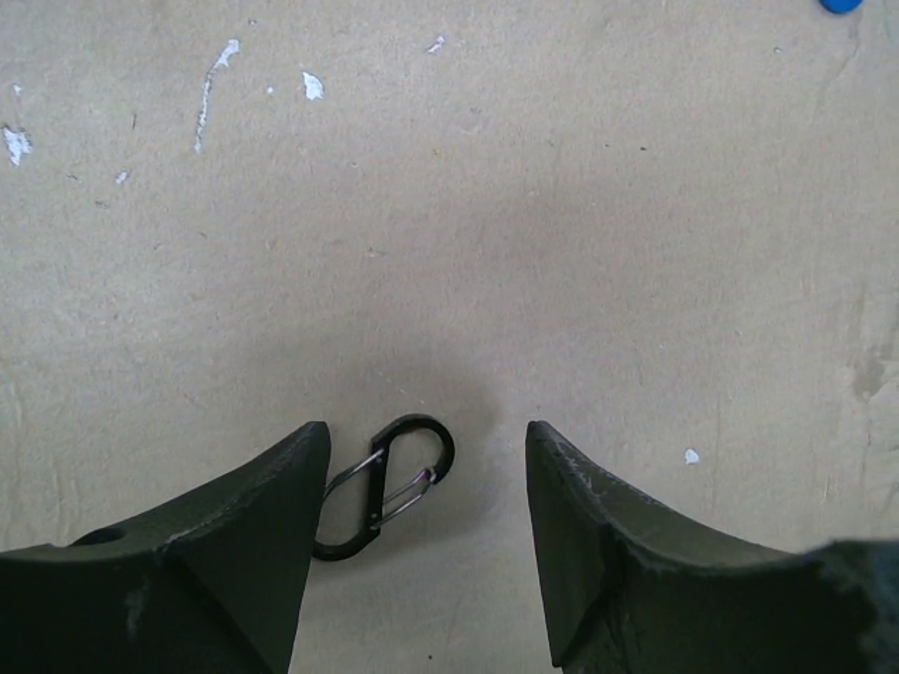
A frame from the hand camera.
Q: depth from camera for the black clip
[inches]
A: It's roughly 6.3 in from the lens.
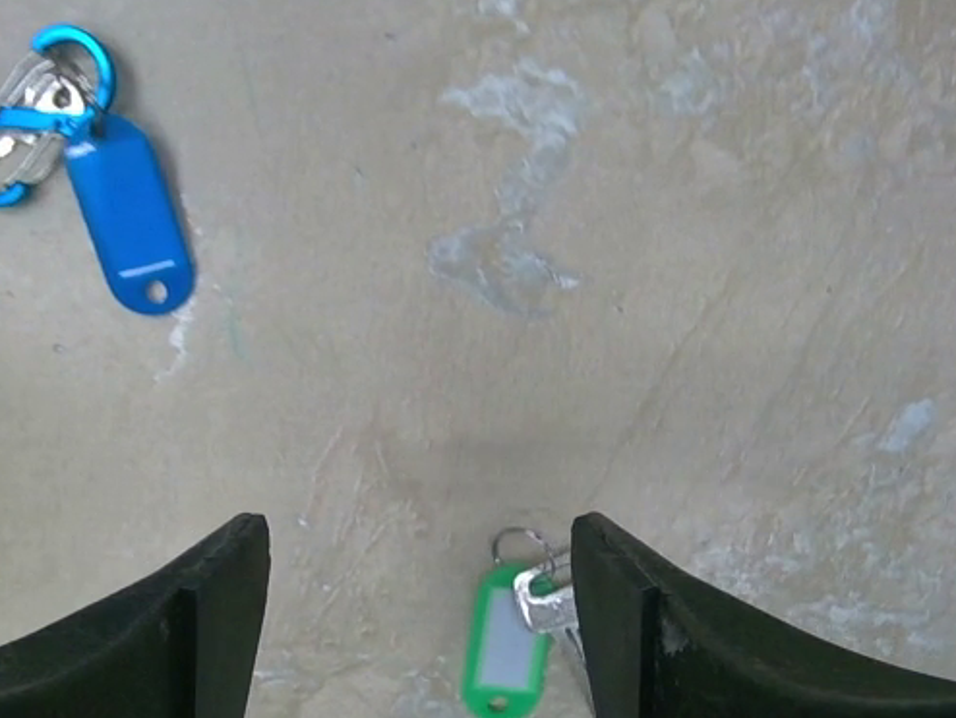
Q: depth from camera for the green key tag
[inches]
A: It's roughly 8.4 in from the lens.
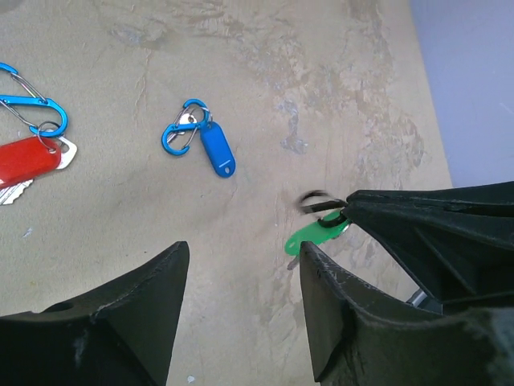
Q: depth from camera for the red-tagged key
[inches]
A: It's roughly 7.1 in from the lens.
